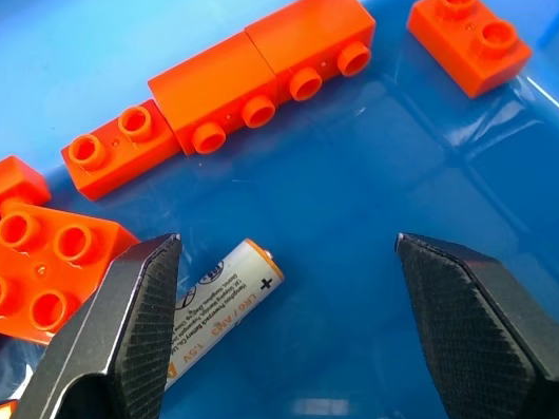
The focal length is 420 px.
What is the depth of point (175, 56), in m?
0.135
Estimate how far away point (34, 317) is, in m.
0.096
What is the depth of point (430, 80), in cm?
12.1
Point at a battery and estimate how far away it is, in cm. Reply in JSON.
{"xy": [216, 309], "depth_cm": 10.2}
